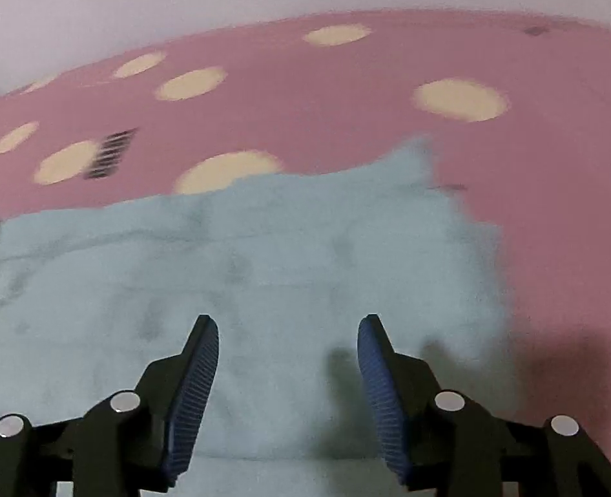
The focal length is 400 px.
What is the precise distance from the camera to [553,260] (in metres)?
0.247

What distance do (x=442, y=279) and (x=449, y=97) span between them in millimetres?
264

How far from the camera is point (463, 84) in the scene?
1.378 feet

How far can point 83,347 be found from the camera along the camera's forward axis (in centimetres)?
23.0

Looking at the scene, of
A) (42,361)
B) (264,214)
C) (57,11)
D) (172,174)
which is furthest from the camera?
(57,11)

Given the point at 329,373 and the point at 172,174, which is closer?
the point at 329,373

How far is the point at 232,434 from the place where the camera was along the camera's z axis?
0.187 meters

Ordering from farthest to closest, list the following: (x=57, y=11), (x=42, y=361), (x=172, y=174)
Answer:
(x=57, y=11)
(x=172, y=174)
(x=42, y=361)

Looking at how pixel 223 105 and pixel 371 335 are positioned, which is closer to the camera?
pixel 371 335

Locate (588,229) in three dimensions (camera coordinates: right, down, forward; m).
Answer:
(0.223, -0.012, 0.258)

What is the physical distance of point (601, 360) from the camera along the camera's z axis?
7.49 inches

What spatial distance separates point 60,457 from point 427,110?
419 mm

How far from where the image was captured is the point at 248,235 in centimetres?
28.5

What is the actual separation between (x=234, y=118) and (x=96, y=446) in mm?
421

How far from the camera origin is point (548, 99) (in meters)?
0.384

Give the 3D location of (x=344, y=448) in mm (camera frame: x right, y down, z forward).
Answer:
(19, 96, 175)

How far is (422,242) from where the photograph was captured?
256mm

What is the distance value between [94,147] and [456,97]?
450mm

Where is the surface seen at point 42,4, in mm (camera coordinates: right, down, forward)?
(-611, -565, 652)

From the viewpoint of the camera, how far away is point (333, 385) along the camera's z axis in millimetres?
198

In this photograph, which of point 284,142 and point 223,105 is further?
point 223,105

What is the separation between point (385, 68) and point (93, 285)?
416mm

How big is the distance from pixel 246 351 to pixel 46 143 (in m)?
0.512
